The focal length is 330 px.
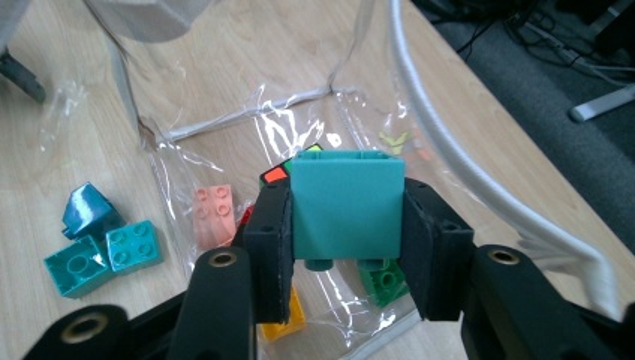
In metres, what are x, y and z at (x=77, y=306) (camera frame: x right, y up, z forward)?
(-0.175, -0.092, 0.235)

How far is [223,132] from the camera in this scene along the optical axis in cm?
31.8

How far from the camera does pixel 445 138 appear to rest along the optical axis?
0.362ft

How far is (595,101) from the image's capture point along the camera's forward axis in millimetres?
1382

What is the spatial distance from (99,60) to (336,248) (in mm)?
361

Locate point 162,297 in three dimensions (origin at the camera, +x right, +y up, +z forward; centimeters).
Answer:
(-11.8, -9.0, 24.8)

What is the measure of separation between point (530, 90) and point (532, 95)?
0.99 inches

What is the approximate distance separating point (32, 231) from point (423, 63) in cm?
42.9

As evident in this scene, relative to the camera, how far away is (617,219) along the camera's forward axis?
1.170 m

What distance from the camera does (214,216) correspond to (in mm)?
260

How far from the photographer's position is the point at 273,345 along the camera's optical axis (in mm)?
245

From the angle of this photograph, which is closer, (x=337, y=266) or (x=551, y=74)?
(x=337, y=266)

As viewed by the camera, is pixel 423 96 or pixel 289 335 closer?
pixel 423 96

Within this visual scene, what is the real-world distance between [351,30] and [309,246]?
387 mm

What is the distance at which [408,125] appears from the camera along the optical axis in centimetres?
36.0

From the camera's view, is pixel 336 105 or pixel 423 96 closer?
pixel 423 96

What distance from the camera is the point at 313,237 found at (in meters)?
0.089

